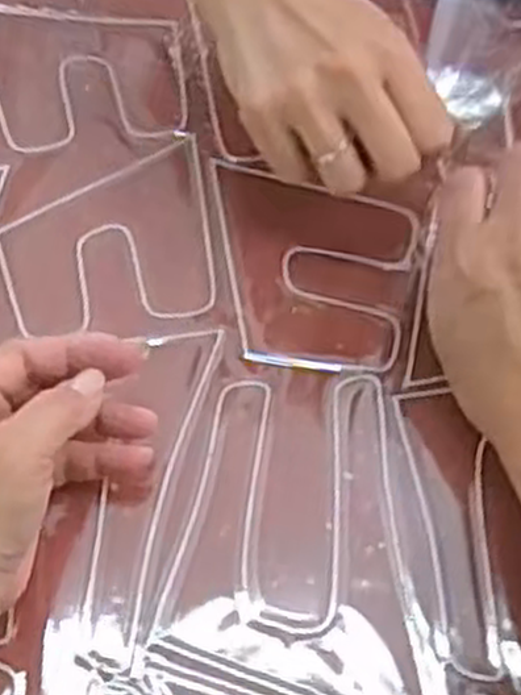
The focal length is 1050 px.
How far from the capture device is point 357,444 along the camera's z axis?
1.506 ft

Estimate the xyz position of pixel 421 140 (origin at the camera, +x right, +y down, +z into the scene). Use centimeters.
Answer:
(6.8, -8.8, 47.3)

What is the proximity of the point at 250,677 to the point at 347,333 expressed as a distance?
165 mm

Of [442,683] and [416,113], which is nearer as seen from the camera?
[442,683]

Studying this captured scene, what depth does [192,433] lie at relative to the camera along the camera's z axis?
0.45 m

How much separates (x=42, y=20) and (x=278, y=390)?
0.25 meters

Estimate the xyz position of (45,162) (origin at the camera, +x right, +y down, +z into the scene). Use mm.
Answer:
(-108, -92, 532)

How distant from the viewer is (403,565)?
1.420ft

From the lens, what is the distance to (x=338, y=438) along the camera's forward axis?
1.507 feet

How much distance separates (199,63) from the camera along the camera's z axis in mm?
566

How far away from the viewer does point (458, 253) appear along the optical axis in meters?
0.44

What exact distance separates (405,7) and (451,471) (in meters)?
0.23

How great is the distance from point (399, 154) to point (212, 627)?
0.22 metres

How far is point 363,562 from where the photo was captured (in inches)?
16.96

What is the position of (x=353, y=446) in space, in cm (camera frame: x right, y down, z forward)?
(4.0, 4.3, 45.8)

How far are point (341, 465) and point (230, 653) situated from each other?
0.313 ft

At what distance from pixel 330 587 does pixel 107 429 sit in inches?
4.41

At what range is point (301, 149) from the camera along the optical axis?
0.48 meters

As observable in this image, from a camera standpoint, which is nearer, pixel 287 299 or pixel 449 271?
pixel 449 271

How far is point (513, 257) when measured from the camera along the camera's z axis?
0.43m
